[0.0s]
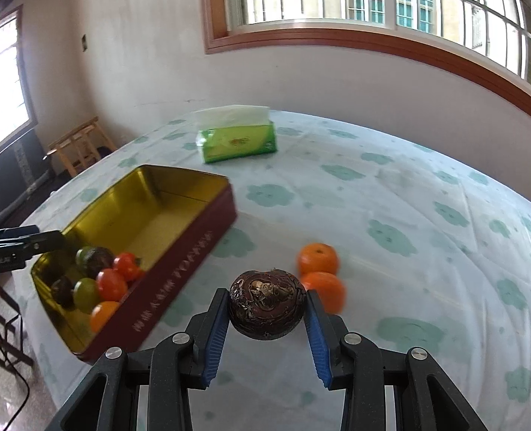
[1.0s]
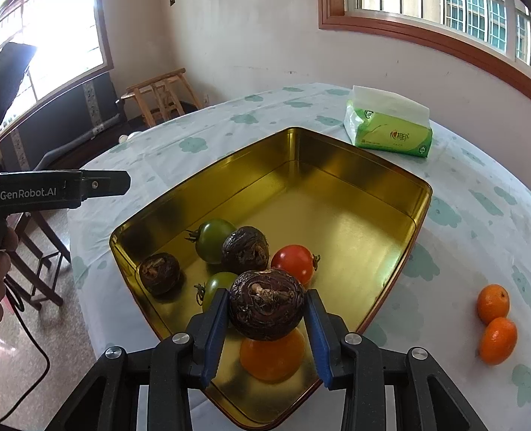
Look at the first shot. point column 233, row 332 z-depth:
0.169 m
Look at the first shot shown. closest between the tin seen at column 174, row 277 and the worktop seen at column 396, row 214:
the tin
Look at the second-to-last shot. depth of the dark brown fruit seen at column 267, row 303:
0.099 m
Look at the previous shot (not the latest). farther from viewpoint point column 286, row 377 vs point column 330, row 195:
point column 330, row 195
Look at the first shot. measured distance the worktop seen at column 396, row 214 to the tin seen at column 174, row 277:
0.269 m
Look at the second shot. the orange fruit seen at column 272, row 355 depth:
0.109 m
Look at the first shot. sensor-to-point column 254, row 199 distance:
0.302 m
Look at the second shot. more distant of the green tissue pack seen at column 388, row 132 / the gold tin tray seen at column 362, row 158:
the green tissue pack
